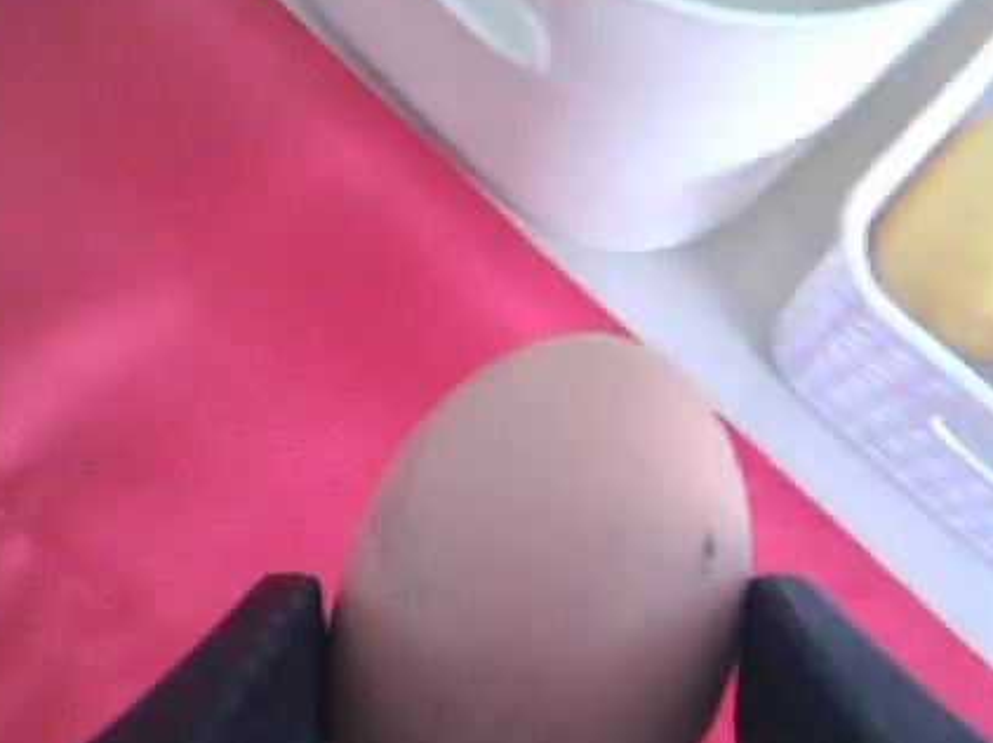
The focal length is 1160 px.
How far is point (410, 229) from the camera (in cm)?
29.8
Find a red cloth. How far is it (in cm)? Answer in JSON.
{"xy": [132, 288], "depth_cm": 29.5}
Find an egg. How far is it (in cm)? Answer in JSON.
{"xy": [540, 612], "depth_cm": 10.1}
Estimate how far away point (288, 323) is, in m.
0.294
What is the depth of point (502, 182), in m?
0.292
